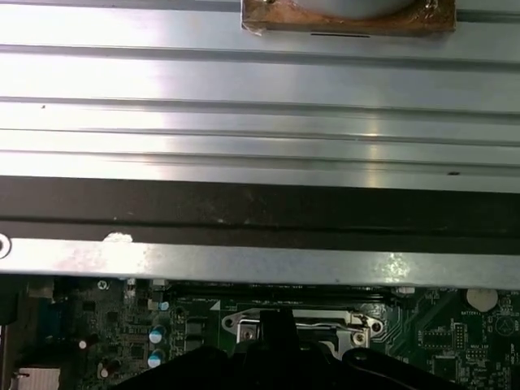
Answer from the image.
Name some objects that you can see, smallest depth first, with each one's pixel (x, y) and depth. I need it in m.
1. green computer motherboard: [470, 339], 0.206 m
2. brown block: [423, 17], 0.235 m

